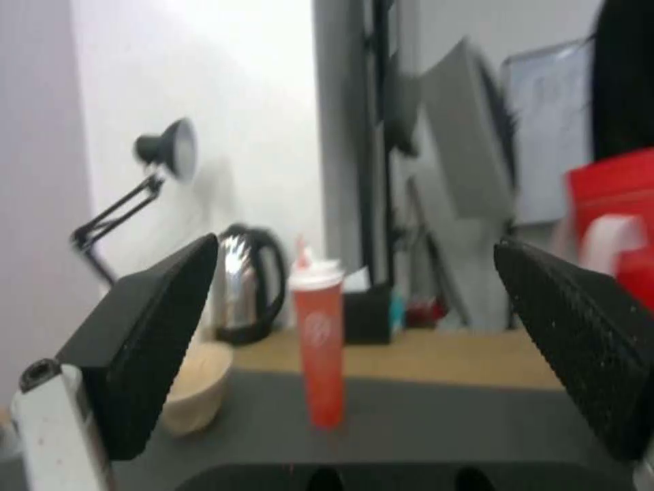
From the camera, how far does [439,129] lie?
1.945m

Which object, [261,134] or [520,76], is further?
[520,76]

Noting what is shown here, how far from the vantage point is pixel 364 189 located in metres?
0.973

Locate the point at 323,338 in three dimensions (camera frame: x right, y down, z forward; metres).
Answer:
(-0.006, 0.105, 0.482)

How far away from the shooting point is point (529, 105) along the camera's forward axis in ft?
8.561

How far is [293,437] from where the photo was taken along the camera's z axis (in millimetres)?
496

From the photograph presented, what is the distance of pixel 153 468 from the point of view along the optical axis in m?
0.459

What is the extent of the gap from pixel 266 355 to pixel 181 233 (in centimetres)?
47.9

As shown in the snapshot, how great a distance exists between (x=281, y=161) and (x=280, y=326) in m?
0.359

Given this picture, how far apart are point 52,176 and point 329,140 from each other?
0.901 metres

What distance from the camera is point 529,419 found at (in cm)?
48.3

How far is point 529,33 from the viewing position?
262.8 cm

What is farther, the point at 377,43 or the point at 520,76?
the point at 520,76

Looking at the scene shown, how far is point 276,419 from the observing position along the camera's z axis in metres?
0.546

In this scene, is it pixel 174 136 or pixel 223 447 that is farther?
pixel 174 136

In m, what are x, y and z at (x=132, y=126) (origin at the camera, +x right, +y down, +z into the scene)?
(-0.640, -0.283, 1.076)

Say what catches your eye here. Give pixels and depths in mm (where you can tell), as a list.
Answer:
- beige paper-pulp bowl (197, 384)
- white lid (319, 275): 478 mm
- takeout bag (613, 205): 284 mm

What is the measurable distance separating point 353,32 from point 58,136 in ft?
3.270
